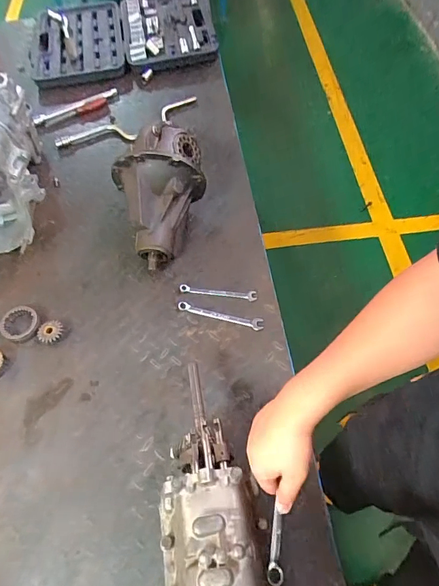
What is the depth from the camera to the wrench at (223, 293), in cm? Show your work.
Opposite edges: (178, 288), (257, 296)
Physical size across the view ≈ 16.1 cm
Apparent size = √((257 − 178)² + (296 − 288)²) = 79 px
Focal length ≈ 390 px
Depth = focal length × physical size / apparent size = 390 × 16.1 / 79 = 79.5 cm
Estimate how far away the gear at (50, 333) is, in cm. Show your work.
Opposite edges: (37, 332), (64, 332)
Physical size across the view ≈ 5.4 cm
Apparent size = 64 − 37 = 27 px
Depth = focal length × physical size / apparent size = 390 × 5.4 / 27 = 78.0 cm
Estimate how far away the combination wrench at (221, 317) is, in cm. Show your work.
Opposite edges: (177, 306), (263, 326)
Physical size across the view ≈ 17.5 cm
Apparent size = √((263 − 177)² + (326 − 306)²) = 88 px
Depth = focal length × physical size / apparent size = 390 × 17.5 / 88 = 77.6 cm
